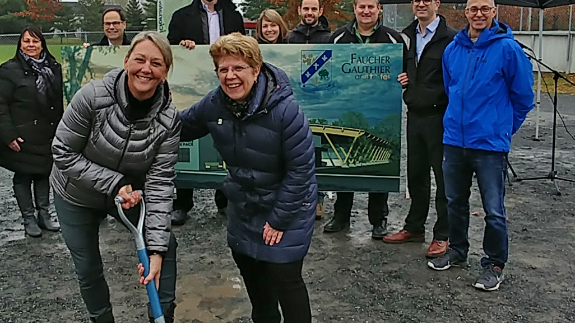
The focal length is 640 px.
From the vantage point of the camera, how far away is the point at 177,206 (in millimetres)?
5687

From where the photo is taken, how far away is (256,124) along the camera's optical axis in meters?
2.84

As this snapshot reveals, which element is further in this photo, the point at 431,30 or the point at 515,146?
the point at 515,146

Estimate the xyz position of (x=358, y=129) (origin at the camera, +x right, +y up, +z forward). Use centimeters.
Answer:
(56, 26, 508)

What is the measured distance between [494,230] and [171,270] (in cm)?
216

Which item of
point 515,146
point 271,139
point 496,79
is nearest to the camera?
point 271,139

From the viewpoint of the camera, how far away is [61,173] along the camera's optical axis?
9.80ft

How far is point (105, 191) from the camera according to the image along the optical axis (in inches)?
114

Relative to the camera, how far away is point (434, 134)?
4.73 meters

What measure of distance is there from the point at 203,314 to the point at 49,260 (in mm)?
1495

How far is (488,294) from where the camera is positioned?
4.10m

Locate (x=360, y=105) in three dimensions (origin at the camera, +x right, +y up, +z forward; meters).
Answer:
(0.57, 0.44, 5.05)

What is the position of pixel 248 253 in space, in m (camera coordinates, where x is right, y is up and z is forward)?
(-0.18, -0.43, 2.99)

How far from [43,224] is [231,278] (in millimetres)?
1892

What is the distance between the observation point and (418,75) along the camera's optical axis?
4.75 meters

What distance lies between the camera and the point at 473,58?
4114mm

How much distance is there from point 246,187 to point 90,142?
0.74 metres

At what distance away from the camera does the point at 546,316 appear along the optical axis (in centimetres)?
379

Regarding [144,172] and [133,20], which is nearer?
[144,172]

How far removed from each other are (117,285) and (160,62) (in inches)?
77.1

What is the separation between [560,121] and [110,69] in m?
9.32

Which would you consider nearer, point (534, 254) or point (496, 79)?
point (496, 79)

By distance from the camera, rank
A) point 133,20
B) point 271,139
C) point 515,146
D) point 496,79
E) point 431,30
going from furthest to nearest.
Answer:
1. point 133,20
2. point 515,146
3. point 431,30
4. point 496,79
5. point 271,139
